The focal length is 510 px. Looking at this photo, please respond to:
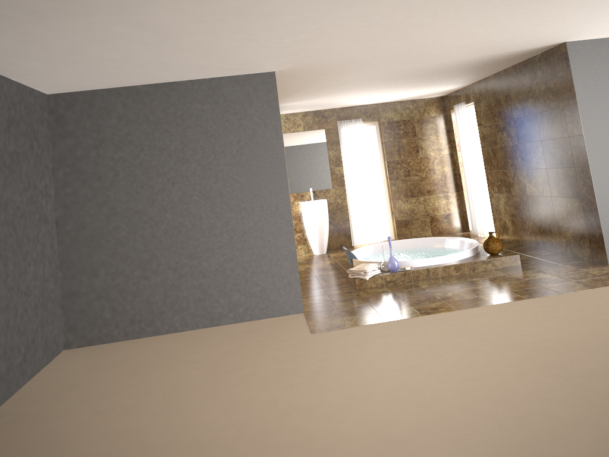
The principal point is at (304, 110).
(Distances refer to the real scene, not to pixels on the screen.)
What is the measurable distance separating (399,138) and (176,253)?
5.35m

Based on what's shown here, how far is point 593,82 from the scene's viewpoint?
583cm

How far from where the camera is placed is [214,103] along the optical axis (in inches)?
212

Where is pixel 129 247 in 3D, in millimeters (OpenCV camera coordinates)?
(-1742, 1362, 5112)

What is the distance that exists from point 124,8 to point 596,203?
5255 millimetres

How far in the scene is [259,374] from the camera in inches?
146

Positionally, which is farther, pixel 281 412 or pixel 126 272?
pixel 126 272

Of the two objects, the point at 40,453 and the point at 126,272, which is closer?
the point at 40,453

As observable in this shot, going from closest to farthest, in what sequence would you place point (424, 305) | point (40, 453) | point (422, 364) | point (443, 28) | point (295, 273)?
point (40, 453) < point (422, 364) < point (443, 28) < point (424, 305) < point (295, 273)

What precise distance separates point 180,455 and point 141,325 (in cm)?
252

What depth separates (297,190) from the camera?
913 cm

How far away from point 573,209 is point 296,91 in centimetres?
371

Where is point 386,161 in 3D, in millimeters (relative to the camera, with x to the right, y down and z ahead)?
(1492, 936, 9375)

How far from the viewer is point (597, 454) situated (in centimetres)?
227

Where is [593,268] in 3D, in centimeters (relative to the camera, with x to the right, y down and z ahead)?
(311, 170, 553)

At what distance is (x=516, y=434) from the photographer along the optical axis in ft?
8.24

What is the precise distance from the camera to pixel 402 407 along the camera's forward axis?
2.93m

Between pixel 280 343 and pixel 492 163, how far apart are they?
4947 millimetres

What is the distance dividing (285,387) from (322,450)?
859mm

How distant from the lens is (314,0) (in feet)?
11.1

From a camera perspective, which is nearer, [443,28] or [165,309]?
[443,28]

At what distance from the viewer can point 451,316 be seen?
4.49 metres

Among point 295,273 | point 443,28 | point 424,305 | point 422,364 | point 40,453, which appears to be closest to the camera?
point 40,453
